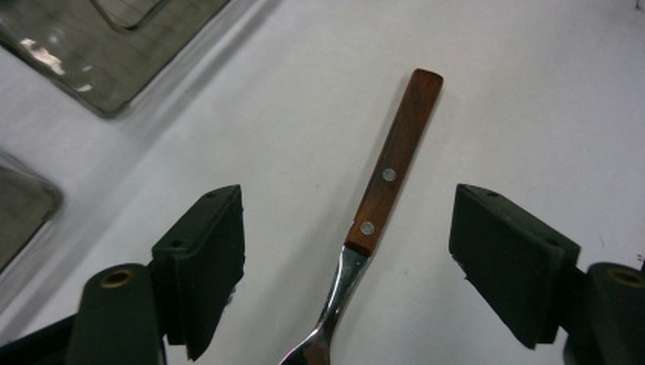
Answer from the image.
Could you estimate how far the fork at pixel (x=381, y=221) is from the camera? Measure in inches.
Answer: Relative to the camera, the fork at pixel (x=381, y=221) sits at a depth of 5.7 inches.
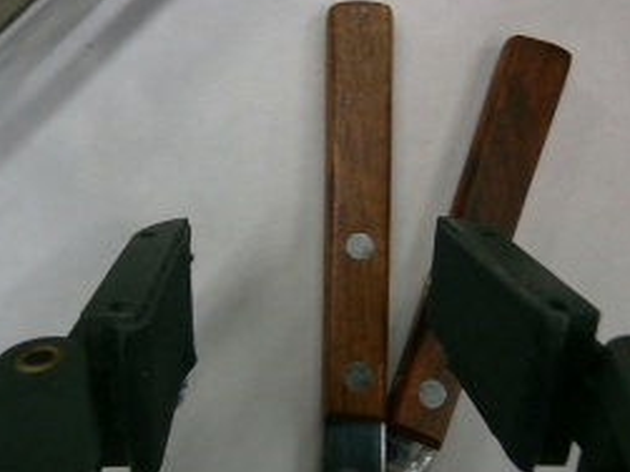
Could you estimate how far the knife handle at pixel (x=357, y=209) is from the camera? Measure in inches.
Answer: Relative to the camera, the knife handle at pixel (x=357, y=209) sits at a depth of 4.8 inches.
